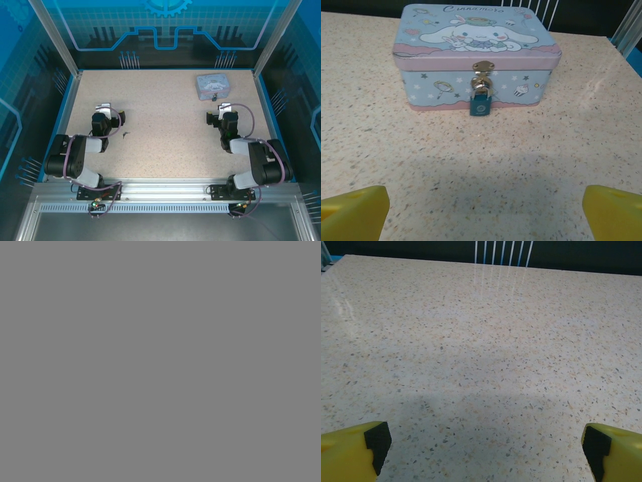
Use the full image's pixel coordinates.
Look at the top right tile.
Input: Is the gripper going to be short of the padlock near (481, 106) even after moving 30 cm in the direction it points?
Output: No.
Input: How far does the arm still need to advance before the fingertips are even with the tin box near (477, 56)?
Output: Around 0.133 m to go.
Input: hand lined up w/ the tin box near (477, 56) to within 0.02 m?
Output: No.
